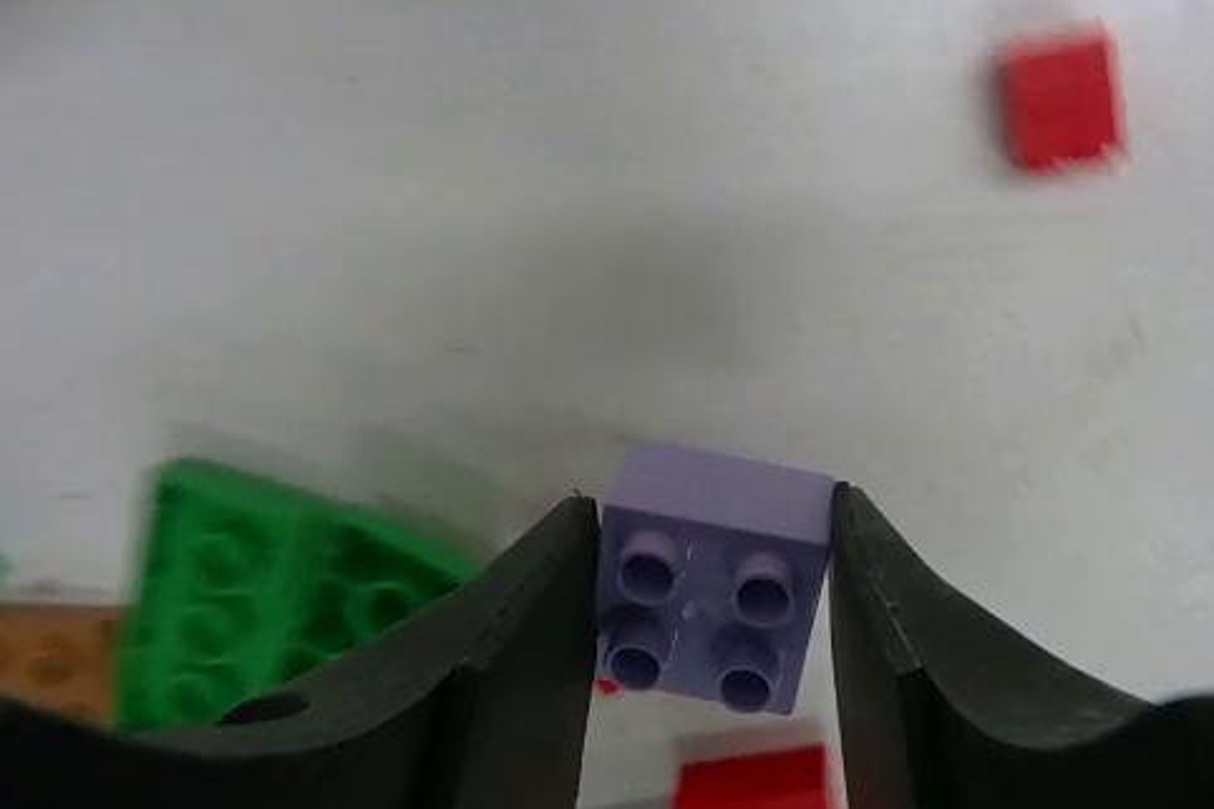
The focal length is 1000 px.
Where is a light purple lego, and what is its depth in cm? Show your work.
Location: (714, 540)
Opposite edges: (684, 692), (730, 457)
Span in the image = √((730 − 684)² + (692 − 457)²) = 239 px
True span ≈ 3.4 cm
Distance = focal length × true span ÷ span in the image = 1000 × 3.4 ÷ 239 = 14.2 cm
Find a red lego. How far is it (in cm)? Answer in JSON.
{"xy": [759, 807], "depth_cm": 19.3}
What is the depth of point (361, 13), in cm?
17.5
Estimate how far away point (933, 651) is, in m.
0.086
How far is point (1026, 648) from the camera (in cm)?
8.7
